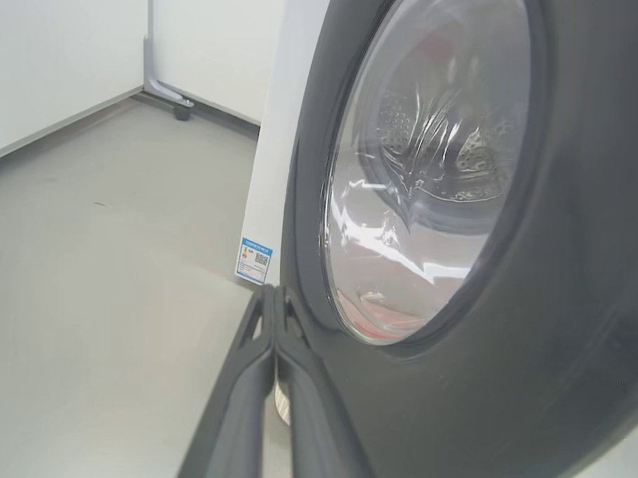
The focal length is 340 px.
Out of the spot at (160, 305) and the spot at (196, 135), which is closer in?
the spot at (160, 305)
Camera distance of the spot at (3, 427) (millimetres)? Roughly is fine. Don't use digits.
three hundred eighty-two millimetres
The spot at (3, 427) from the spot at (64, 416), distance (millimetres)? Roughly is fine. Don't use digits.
seventy-two millimetres
